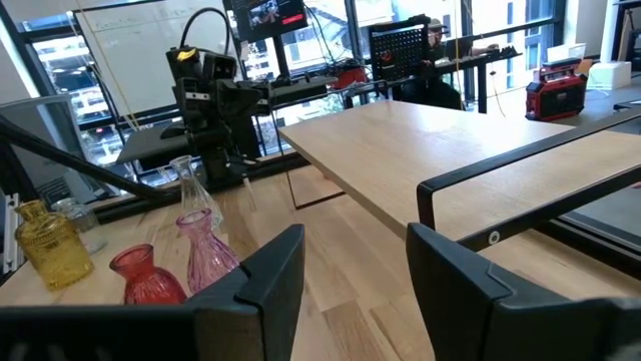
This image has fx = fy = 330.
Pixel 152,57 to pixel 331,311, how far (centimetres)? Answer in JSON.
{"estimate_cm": 331.9}

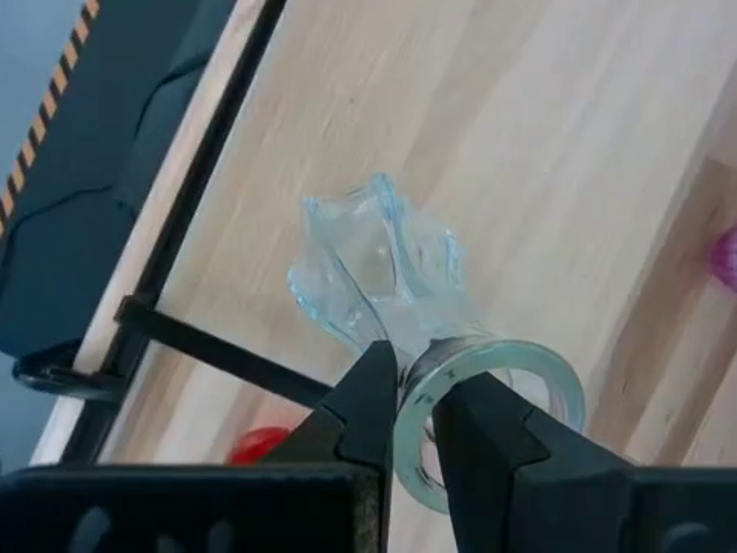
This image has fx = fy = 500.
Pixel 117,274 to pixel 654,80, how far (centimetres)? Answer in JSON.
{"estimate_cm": 36.3}

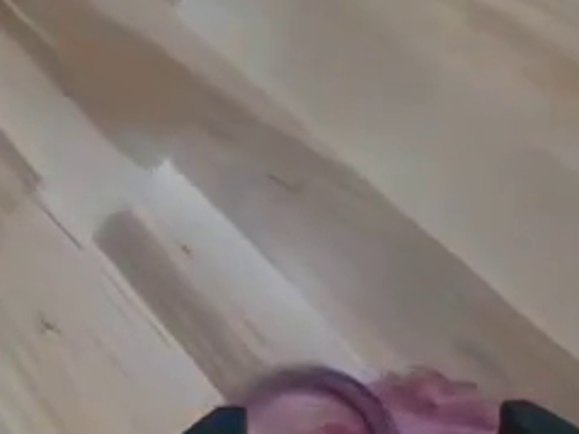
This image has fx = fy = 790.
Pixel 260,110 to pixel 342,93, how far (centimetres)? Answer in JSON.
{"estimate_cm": 3.3}

